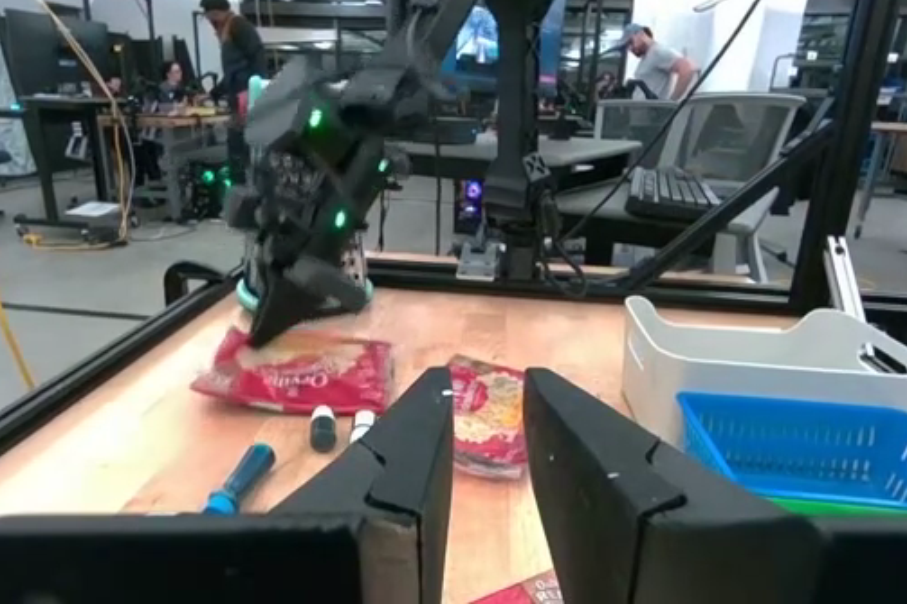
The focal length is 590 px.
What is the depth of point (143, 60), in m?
4.41
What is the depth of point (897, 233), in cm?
435.1
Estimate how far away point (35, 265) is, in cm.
344.0
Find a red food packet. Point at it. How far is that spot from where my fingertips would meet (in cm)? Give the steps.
Where the fingertips would meet: pixel (486, 387), depth ~ 11.0 cm
Red food packet: pixel (312, 370), depth ~ 50.5 cm
Ahead = object depth - fingertip depth = 50.5 - 11.0 = 39.5 cm
Right of the fingertips ~ -11.3 cm
Down from the fingertips ~ 5.4 cm
Distance = sqrt(ahead**2 + right**2 + down**2) = sqrt(39.5**2 + (-11.3)**2 + 5.4**2) = 41.4 cm
